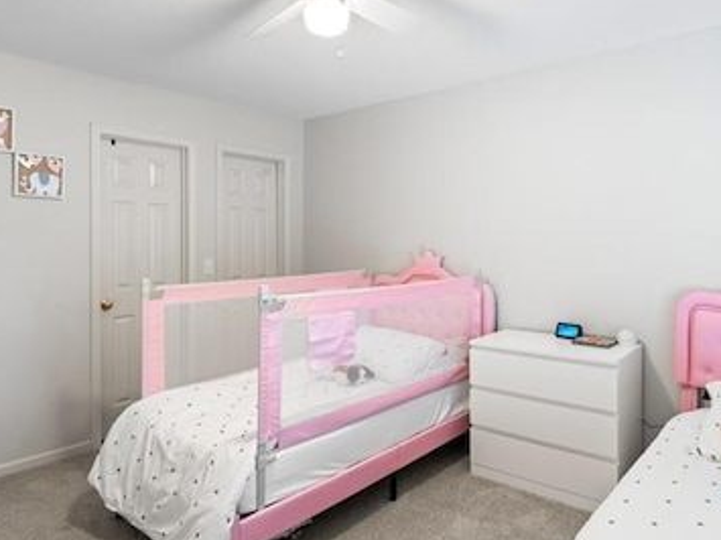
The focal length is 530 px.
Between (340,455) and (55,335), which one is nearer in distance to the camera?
(340,455)

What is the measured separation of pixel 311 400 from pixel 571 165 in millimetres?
1990

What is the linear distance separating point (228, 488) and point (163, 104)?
2692mm

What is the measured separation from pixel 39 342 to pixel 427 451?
2337 mm

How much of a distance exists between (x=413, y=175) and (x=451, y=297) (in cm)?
105

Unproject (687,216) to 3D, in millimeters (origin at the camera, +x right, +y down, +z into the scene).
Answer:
(1676, -279, 2640)

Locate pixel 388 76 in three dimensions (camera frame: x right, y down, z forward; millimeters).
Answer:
(187, -1244, 3324)

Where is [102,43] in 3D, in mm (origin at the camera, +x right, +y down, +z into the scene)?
(-1358, -1203, 2804)

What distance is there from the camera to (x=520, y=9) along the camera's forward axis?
232cm

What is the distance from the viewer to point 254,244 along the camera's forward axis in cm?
429

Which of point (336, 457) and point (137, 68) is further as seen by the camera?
point (137, 68)

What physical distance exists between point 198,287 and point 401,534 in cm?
151

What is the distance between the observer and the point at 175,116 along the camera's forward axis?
12.1 feet

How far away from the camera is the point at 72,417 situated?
338cm

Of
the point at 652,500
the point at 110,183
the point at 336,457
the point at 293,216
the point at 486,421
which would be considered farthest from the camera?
the point at 293,216

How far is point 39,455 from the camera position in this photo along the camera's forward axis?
128 inches

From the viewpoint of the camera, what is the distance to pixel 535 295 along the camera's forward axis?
127 inches

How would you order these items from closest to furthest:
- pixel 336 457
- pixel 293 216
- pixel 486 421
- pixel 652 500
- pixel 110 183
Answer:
pixel 652 500 → pixel 336 457 → pixel 486 421 → pixel 110 183 → pixel 293 216

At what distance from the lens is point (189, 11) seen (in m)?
2.39

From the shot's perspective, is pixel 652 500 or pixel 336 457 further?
pixel 336 457

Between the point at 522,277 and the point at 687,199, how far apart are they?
1003 mm

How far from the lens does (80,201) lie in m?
3.32

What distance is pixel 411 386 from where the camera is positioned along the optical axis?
2.83m
